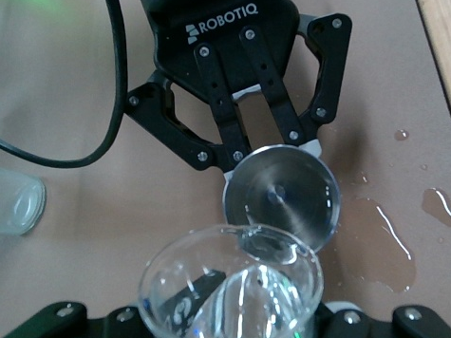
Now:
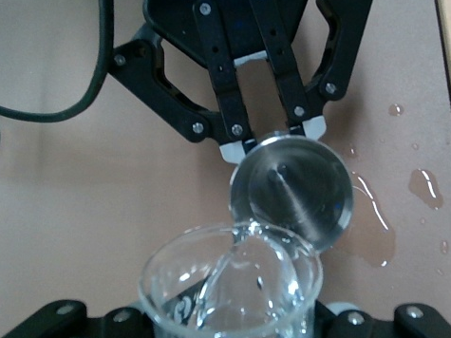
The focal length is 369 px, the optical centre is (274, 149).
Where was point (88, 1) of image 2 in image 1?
hidden
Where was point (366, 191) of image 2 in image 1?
[381, 216]
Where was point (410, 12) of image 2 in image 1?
[404, 47]
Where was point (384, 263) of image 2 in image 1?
[406, 287]
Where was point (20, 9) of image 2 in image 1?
[68, 87]
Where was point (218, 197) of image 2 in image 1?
hidden
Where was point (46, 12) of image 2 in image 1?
[89, 87]
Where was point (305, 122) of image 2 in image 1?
[304, 140]
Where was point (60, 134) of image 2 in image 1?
[97, 190]
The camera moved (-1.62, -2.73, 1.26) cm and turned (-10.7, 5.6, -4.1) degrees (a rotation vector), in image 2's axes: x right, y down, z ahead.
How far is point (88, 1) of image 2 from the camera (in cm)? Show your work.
Same point in image 1: hidden, so can't triangulate
Depth ~ 37.9 cm
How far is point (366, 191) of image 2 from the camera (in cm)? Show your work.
Same point in image 1: (381, 216)
Lens distortion: small
Corrected for the turn = (381, 216) rotated by (10.7, -5.6, 4.1) degrees = (339, 152)
Parallax in y = 152 - 191 = -39 px
Pixels from centre = 152 - 149 = 3 px
Depth = (focal length * move down - pixels from centre * move ahead) / parallax = (369 * (-2.73) - 3 * 1.26) / (-39) = (-1007.37 - 3.78) / (-39) = -1011.15 / (-39) = 25.9 cm
